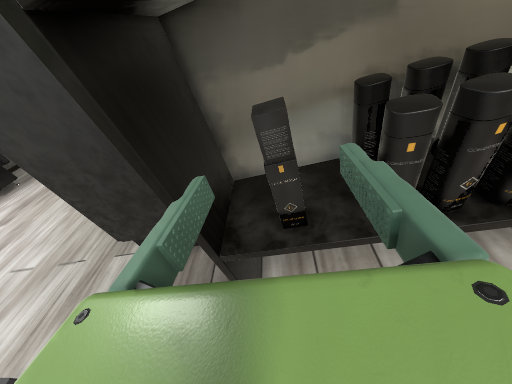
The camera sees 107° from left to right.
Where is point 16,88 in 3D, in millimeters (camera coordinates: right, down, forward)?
(-519, -224, 413)

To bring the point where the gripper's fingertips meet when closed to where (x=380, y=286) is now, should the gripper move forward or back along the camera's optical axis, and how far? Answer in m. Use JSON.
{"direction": "back", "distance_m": 0.106}

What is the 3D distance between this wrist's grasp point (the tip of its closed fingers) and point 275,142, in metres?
0.123

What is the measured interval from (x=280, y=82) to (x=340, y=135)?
18.5cm

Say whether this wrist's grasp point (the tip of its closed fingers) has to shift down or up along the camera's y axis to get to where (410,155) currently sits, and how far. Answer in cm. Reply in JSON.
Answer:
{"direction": "up", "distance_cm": 3.2}

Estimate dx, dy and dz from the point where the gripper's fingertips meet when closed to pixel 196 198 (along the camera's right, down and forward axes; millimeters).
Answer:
(-52, 18, -14)

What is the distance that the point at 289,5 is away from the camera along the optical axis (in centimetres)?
30.5

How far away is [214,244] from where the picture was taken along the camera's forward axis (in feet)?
1.183

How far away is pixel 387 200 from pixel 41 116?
2.297ft

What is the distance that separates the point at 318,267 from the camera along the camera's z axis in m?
0.597

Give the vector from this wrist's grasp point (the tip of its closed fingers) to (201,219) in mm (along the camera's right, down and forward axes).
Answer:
(-49, 33, -13)

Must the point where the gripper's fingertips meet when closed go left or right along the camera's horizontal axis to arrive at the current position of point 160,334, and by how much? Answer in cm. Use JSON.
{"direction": "left", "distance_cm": 3.3}

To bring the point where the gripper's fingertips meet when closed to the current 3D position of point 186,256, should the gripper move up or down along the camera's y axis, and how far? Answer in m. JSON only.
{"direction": "down", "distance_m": 0.051}

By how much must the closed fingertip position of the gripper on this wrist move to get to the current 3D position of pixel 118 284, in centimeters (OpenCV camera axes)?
(-6.6, 5.1, -6.8)

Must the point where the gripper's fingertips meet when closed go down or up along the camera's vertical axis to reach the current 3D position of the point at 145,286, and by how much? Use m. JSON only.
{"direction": "down", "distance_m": 0.052}

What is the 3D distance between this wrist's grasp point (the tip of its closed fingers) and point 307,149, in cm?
36.1

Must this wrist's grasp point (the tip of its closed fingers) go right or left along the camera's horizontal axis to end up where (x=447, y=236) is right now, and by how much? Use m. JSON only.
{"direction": "right", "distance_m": 0.046}

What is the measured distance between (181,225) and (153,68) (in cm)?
28.6

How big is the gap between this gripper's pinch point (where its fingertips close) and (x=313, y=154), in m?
0.373

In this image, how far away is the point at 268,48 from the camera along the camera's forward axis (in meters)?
0.343
